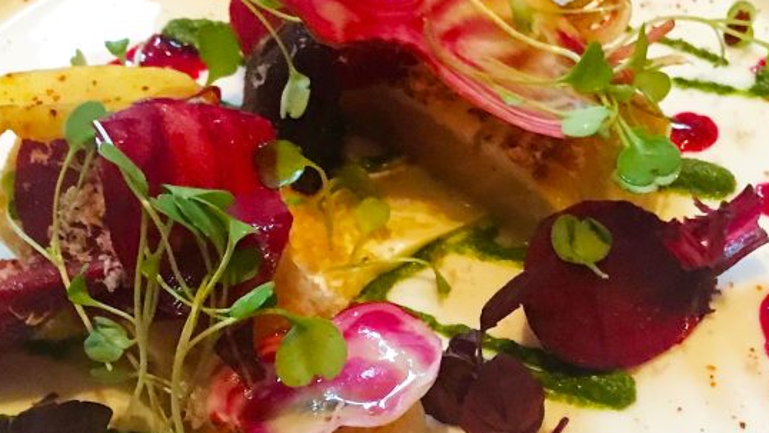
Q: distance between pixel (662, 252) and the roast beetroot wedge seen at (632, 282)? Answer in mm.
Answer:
9 mm
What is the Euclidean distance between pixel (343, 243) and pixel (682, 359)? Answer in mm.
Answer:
81 mm
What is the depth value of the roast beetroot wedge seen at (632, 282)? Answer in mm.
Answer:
359 mm
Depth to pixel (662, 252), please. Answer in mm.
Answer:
359 mm
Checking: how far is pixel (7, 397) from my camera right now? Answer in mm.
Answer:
367 mm
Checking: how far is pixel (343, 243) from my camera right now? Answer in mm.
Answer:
387 mm
